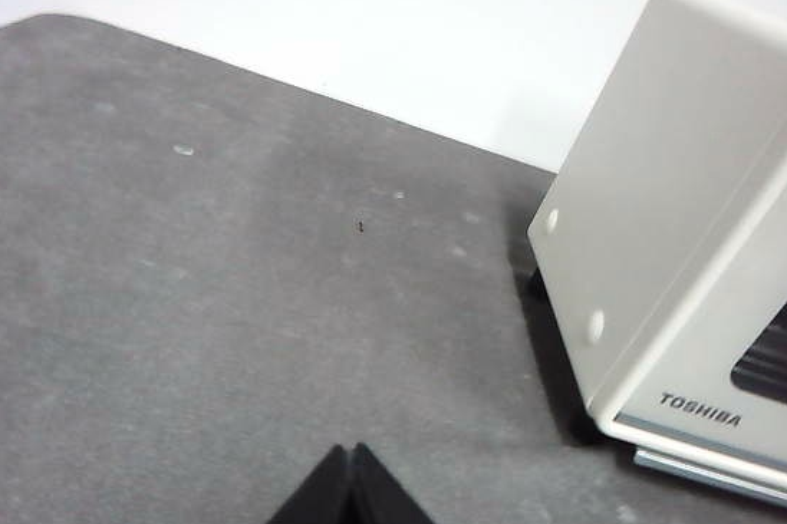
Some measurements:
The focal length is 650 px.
how far forward must the claw go to be level with the cream boxy TOSHIBA toaster oven
(in mm) Answer: 189 mm from the fingertips.
Relative to the gripper, how far over to the left or right is the cream boxy TOSHIBA toaster oven, in mm? Answer: Estimate: 143 mm to the right.
